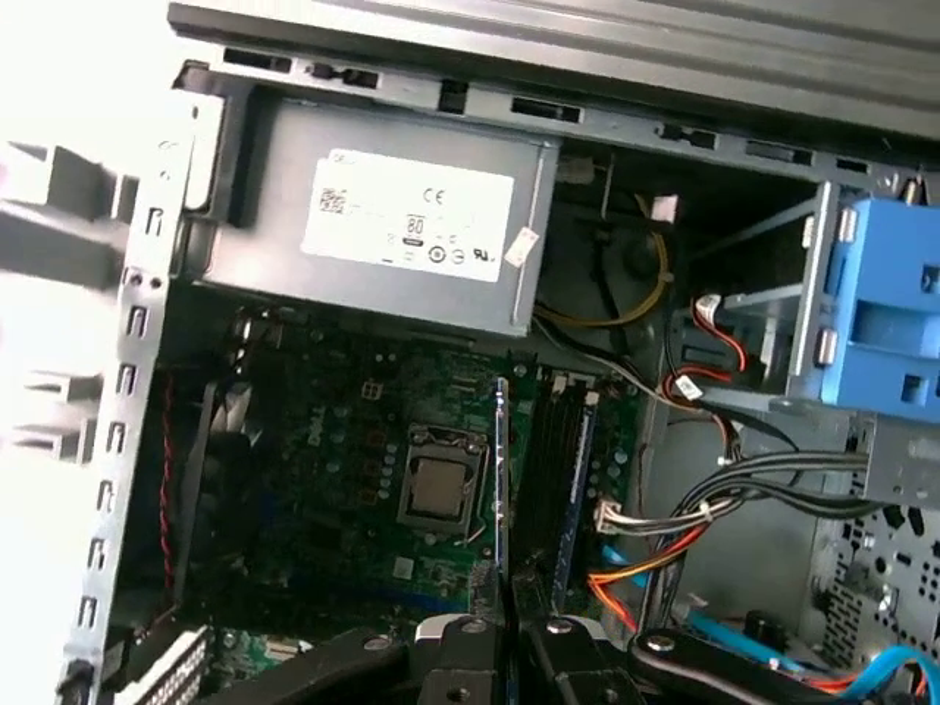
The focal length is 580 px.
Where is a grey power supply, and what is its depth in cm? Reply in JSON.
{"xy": [387, 212], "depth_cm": 23.0}
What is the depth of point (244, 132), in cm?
22.5
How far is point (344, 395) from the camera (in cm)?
37.0
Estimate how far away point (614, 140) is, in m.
0.22
